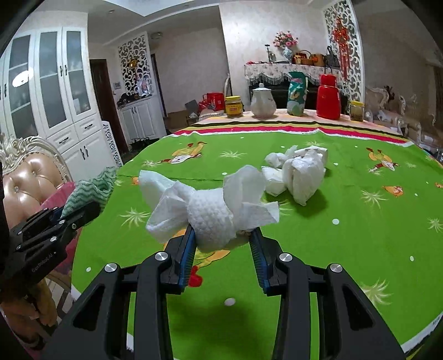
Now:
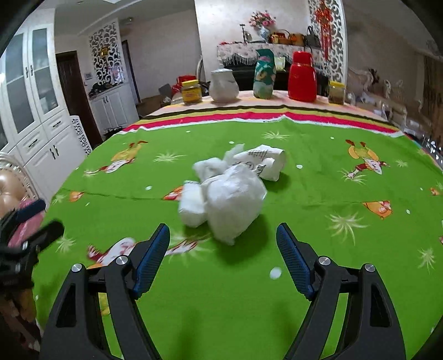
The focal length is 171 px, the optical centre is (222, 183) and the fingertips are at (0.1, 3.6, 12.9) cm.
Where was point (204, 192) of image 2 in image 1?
[286, 168]
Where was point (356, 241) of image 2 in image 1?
[380, 207]
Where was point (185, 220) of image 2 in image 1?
[269, 190]
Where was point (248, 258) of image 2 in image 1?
[316, 213]
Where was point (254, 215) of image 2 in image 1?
[316, 188]
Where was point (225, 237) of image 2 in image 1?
[301, 200]
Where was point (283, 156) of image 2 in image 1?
[326, 155]
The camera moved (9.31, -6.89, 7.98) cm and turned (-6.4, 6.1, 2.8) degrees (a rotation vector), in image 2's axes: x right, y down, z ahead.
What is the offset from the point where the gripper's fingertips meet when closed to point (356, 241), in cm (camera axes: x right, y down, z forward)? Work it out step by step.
In image 1: (380, 207)
Lens distortion: too large to triangulate
Estimated depth ≈ 15.8 cm
Right of the camera ≈ 16.9 cm
Down from the camera ≈ 7.3 cm
Offset = (right, down, depth) − fingertips = (16.9, 7.3, 15.8) − (0.1, 3.6, 12.9) = (16.8, 3.7, 2.9) cm
Between the fingers? no
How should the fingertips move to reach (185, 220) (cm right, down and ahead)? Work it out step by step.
In image 1: (269, 190)
Lens distortion: small
With the camera's turn undone = (269, 190) rotated by (6.4, -6.1, -2.8) degrees = (250, 169)
Disparity in x = 250 − 185 = 65 px
Pixels from centre = 250 − 222 = 28 px
Depth = (focal length × move right − pixels from centre × move ahead) ÷ disparity = (171 × 9.31 − 28 × 7.98) ÷ 65 = (1592.01 − 223.44) ÷ 65 = 1368.57 ÷ 65 = 21.1 cm
Right of the camera ≈ -4.8 cm
Down from the camera ≈ 4.8 cm
Offset = (right, down, depth) − fingertips = (-4.8, 4.8, 21.1) − (0.1, 3.6, 12.9) = (-4.9, 1.2, 8.2) cm
Between the fingers? no
